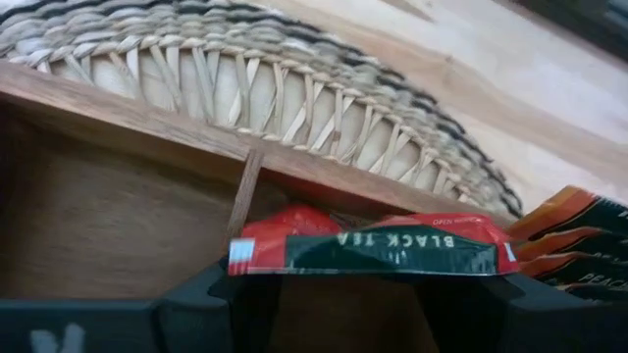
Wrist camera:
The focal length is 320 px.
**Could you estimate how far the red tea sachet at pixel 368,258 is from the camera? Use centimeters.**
The camera is 6.4 cm from the red tea sachet at pixel 368,258.

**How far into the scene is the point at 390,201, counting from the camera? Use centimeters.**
That's 11.4 cm.

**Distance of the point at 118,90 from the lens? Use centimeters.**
About 13.5 cm from the camera.

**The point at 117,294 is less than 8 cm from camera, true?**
nope

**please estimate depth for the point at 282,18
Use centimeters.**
Its depth is about 16.1 cm.

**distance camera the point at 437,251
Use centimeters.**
It's roughly 6.7 cm from the lens.

